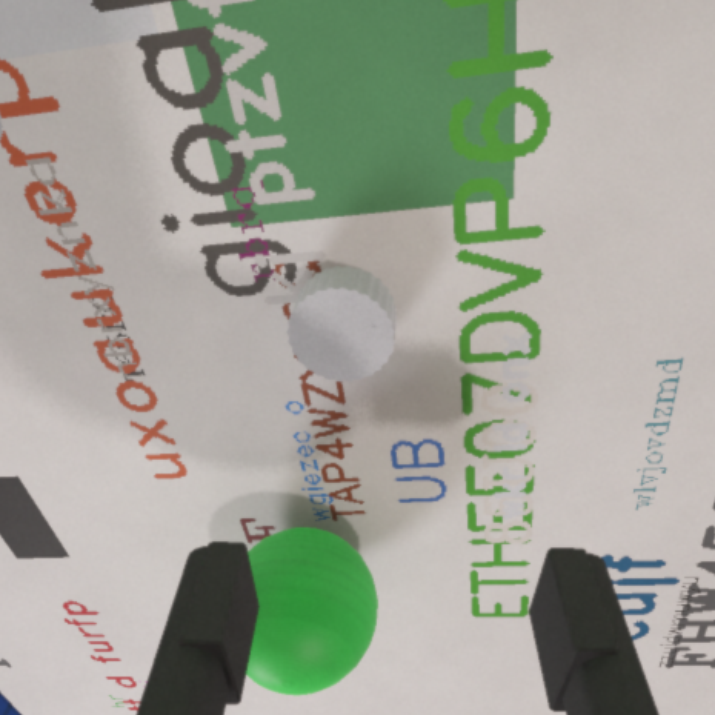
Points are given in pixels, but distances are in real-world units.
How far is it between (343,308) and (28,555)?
0.20m

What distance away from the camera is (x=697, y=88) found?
13.5 cm

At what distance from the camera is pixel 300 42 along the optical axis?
5.45 inches

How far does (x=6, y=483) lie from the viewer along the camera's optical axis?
231mm

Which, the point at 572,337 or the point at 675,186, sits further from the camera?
the point at 572,337

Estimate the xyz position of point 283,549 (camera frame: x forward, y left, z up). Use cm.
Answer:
(19.9, 2.6, -6.8)

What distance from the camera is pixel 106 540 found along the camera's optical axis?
24.5cm

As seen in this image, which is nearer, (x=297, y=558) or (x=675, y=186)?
(x=675, y=186)

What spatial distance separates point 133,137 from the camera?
0.15 meters

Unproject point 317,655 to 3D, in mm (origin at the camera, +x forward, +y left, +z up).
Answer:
(183, 13, -98)

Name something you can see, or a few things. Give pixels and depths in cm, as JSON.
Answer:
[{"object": "ball", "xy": [309, 611], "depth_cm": 18.4}, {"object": "cap", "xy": [343, 325], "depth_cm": 16.1}]

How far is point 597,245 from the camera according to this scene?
0.16 m

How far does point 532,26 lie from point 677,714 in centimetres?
32.4

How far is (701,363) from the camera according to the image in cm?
17.3

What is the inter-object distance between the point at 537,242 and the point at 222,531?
6.61 inches

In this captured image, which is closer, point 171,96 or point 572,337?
point 171,96

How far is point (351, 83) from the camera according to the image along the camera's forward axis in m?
0.14

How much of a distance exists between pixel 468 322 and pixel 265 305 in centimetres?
6.3
